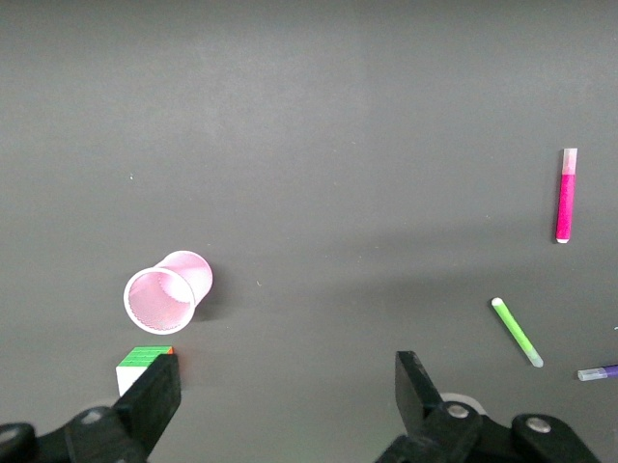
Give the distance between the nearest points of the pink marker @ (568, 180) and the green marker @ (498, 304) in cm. 11.4cm.
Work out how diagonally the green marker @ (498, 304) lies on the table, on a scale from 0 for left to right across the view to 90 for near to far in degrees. 53 degrees.
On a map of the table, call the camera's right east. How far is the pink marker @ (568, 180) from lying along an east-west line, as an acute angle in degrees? 88 degrees.
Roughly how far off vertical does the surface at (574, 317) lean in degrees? 90 degrees.
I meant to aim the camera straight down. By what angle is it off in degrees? 12 degrees.
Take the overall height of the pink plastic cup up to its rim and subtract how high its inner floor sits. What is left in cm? 8.8cm.
